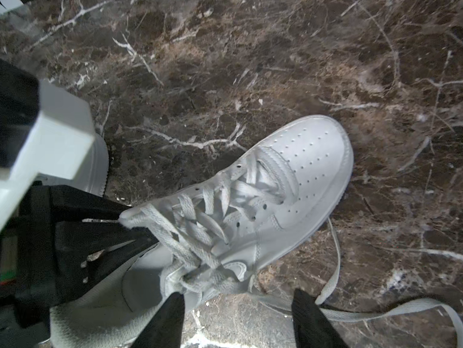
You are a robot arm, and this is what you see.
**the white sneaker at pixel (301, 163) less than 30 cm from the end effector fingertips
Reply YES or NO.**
YES

